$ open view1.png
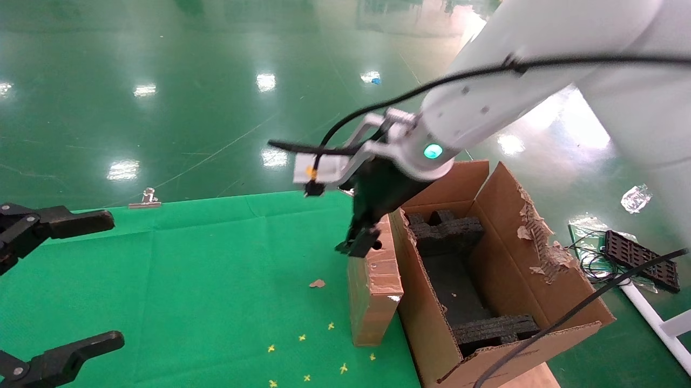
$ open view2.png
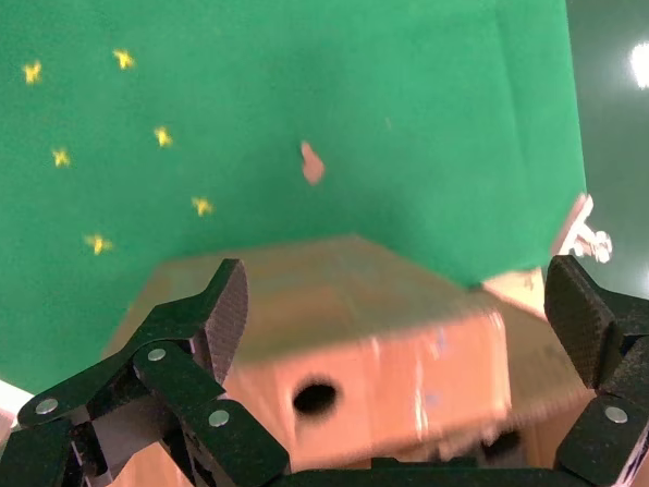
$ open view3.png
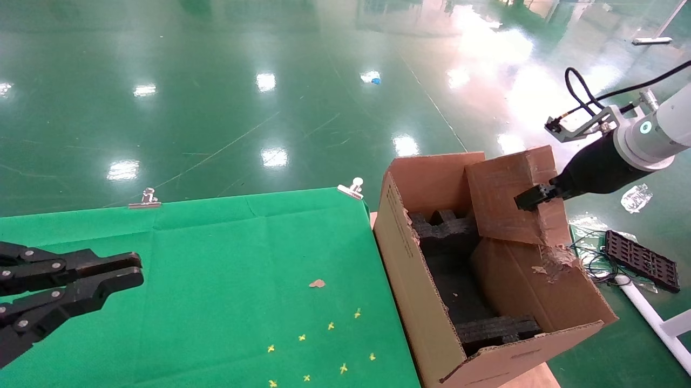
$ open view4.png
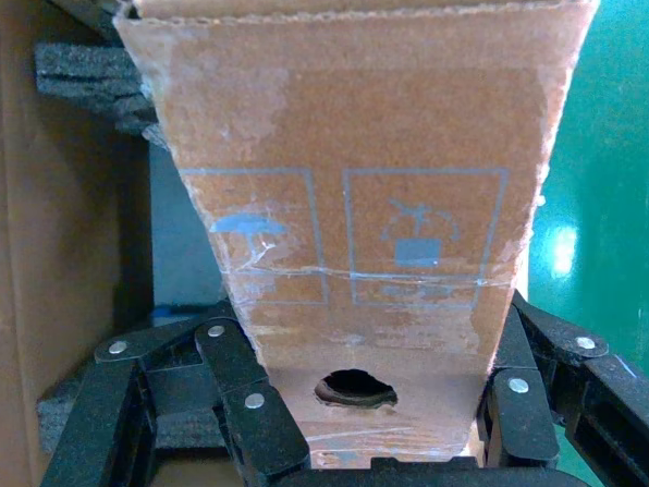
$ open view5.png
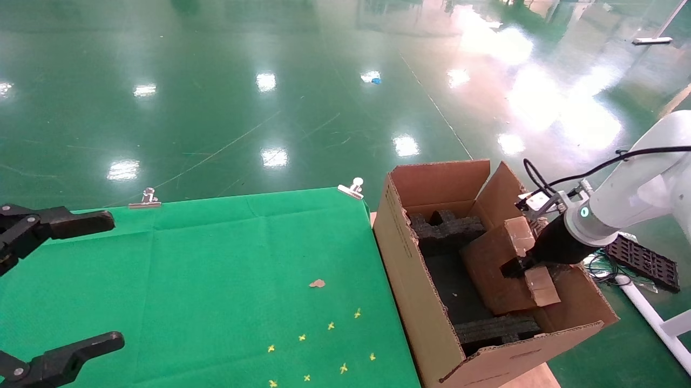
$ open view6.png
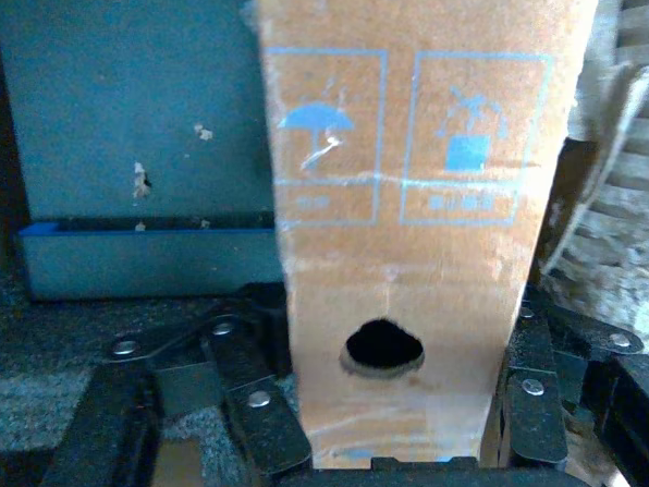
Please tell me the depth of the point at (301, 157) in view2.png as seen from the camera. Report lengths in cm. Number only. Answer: 42.0
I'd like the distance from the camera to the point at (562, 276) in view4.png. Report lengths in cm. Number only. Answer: 42.2
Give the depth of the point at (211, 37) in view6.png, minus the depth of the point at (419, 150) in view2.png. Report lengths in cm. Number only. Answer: -20.0
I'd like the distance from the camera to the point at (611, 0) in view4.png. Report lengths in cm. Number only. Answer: 37.5
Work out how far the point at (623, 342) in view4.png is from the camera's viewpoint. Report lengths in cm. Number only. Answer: 43.7
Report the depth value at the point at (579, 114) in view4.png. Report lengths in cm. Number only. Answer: 39.3
